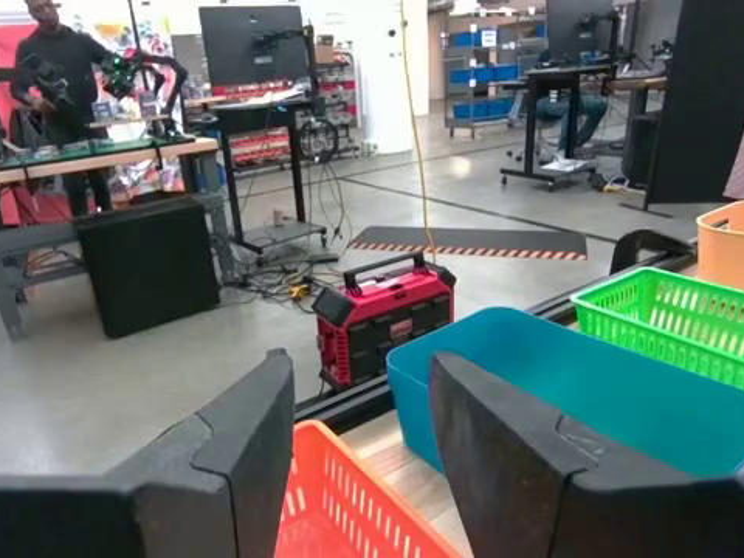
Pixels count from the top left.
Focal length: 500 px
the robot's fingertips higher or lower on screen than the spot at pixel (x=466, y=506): Higher
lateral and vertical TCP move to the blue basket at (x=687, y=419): Right: 207 mm, down: 120 mm
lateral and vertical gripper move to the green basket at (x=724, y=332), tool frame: Right: 322 mm, down: 121 mm
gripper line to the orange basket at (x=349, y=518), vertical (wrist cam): Down: 151 mm
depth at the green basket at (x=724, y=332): 407 mm
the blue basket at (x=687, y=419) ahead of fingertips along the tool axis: 152 mm
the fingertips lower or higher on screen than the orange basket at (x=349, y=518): Higher
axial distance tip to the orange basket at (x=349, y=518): 109 mm
